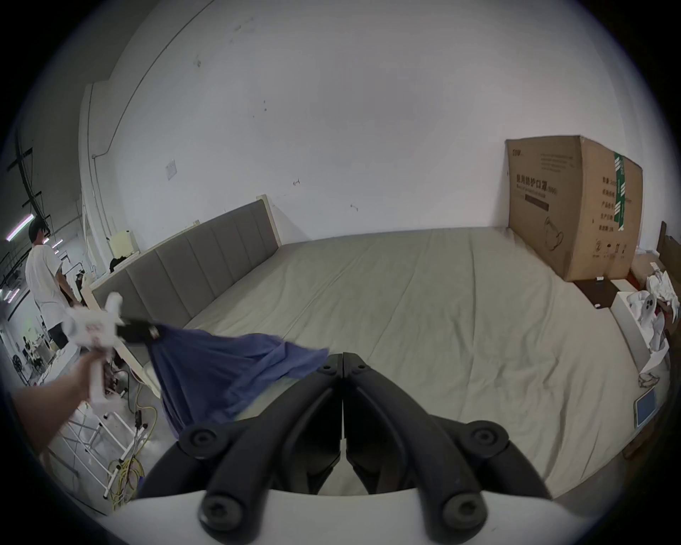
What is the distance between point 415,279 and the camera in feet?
2.134

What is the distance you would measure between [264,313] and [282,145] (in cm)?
102.6

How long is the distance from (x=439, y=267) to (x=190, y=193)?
6.809ft

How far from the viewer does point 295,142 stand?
103.7cm

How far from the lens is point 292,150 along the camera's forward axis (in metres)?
1.071

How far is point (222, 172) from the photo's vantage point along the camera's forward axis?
1277mm

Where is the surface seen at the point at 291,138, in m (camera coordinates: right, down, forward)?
(-0.296, -0.818, 1.028)

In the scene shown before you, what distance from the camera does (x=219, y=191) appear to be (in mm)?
1371

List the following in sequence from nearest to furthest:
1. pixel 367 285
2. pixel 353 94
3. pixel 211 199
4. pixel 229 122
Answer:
1. pixel 367 285
2. pixel 353 94
3. pixel 229 122
4. pixel 211 199

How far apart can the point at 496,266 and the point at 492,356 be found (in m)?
0.418

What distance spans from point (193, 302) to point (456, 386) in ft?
3.271

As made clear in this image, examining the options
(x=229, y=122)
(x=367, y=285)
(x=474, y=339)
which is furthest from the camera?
(x=229, y=122)

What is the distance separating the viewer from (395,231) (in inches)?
44.09

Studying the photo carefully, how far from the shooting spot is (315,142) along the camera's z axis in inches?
39.84

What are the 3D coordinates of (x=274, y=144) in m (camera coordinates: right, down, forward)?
(-0.422, -0.815, 1.076)

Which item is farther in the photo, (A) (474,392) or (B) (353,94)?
(B) (353,94)

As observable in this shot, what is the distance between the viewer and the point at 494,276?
21.70 inches

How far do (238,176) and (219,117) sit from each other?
534mm

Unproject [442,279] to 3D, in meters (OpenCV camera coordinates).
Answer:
(0.339, 0.023, 0.615)

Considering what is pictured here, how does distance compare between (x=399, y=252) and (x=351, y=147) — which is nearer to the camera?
(x=399, y=252)

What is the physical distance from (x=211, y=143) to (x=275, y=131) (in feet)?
2.109

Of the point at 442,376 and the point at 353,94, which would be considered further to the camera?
the point at 353,94

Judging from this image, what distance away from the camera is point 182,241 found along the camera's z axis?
2.327 ft
